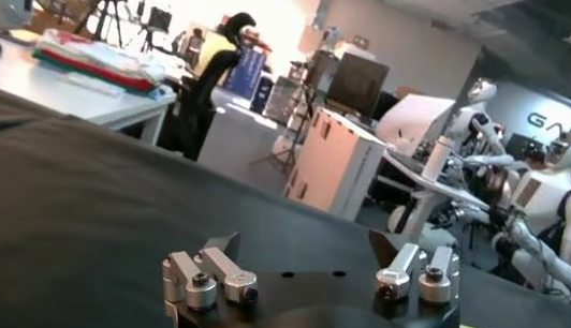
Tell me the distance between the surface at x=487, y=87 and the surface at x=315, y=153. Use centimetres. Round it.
distance from the surface at x=487, y=87 to the surface at x=315, y=153 is roughly 196 centimetres

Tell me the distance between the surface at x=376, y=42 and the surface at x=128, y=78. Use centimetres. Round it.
distance from the surface at x=376, y=42 to the surface at x=128, y=78 is roughly 679 centimetres

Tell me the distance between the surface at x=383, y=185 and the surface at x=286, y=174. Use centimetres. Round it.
distance from the surface at x=383, y=185 to the surface at x=286, y=174 is roughly 119 centimetres

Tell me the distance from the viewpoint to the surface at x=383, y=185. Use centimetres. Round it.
From the viewpoint of this photo, the surface at x=383, y=185 is 401 centimetres away.

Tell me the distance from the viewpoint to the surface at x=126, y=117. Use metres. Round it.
Relative to the camera, the surface at x=126, y=117 sits at a depth of 0.81 metres.

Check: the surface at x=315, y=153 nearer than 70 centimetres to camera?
No.

